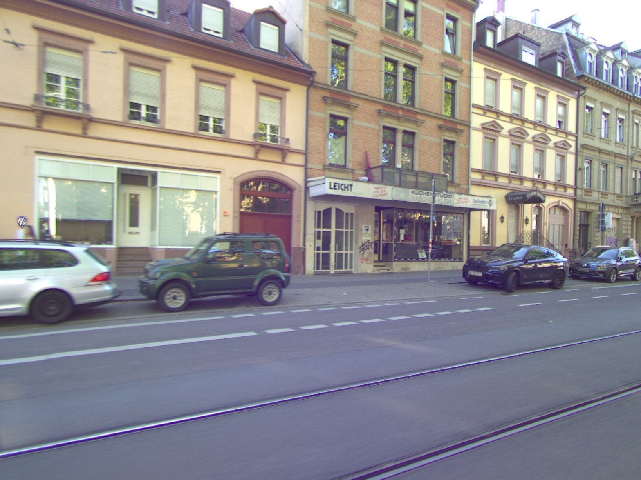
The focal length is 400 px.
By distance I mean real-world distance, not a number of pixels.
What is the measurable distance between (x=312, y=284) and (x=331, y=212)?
241 inches

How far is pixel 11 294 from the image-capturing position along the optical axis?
7.38m

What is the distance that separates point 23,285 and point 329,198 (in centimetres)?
1230

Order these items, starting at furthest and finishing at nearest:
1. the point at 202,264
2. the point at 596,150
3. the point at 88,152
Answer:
the point at 596,150 > the point at 88,152 > the point at 202,264

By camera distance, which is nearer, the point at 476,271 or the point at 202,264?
the point at 202,264

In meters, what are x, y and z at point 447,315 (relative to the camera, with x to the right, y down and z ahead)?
(2.66, 1.53, 8.33)

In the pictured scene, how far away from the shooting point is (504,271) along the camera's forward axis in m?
14.4

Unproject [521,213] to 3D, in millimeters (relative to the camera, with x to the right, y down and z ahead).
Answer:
(12766, -1649, 25093)

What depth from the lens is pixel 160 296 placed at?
889cm

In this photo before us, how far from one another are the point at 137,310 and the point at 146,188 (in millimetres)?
7882

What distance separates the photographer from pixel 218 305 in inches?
374

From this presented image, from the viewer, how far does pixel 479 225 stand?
2327 cm

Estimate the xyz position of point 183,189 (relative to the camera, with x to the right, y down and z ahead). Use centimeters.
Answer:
(-506, -180, 1512)

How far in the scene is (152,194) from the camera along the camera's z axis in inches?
609

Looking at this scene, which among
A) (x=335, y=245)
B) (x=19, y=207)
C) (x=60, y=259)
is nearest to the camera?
(x=60, y=259)

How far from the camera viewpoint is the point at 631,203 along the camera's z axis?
102 feet

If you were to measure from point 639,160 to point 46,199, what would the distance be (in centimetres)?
4077

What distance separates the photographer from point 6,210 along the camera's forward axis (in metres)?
12.6

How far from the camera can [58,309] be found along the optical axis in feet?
25.7

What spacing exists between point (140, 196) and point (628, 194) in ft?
115

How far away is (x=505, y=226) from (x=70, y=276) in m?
23.2

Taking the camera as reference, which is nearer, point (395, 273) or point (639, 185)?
point (395, 273)
